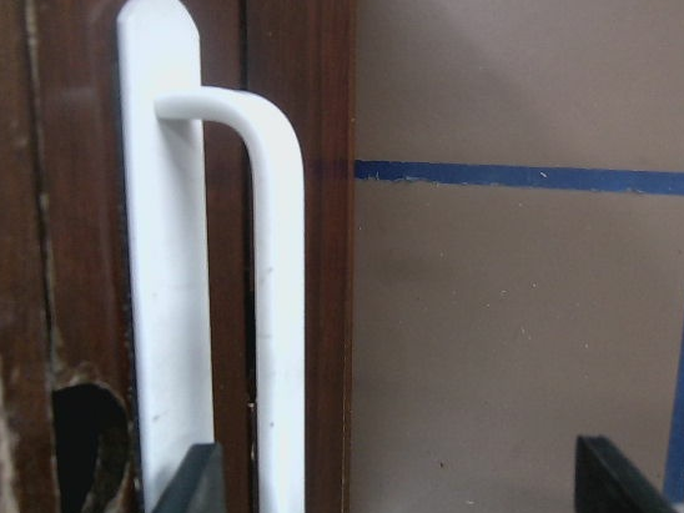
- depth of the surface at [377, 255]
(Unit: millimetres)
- Approximately 296 mm.
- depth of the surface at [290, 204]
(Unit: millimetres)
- Approximately 130 mm.
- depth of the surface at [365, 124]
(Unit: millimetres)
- Approximately 285 mm.
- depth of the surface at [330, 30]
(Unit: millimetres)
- Approximately 243 mm.
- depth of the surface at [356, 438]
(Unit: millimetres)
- Approximately 319 mm.
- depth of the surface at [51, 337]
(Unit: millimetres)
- Approximately 115 mm.
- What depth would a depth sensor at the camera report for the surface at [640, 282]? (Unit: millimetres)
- Approximately 256 mm.
